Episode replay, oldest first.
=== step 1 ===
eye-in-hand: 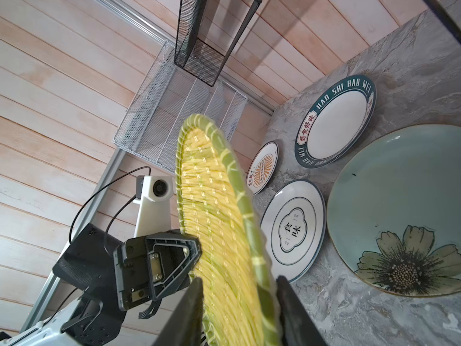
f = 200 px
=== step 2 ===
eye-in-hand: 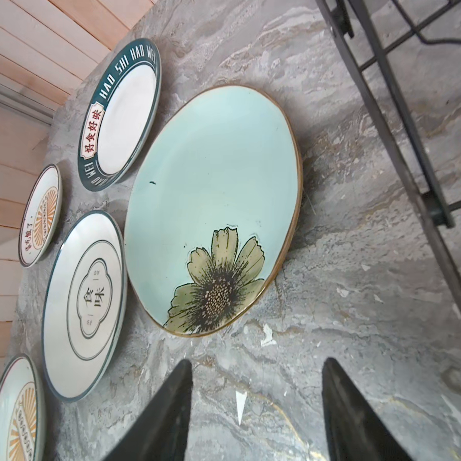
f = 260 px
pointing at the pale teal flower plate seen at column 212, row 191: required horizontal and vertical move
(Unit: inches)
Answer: left 1.4 inches / up 0.4 inches
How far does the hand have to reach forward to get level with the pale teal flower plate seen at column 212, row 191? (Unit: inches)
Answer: 6.3 inches
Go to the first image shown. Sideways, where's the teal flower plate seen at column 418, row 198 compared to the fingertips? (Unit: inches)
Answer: right 8.8 inches
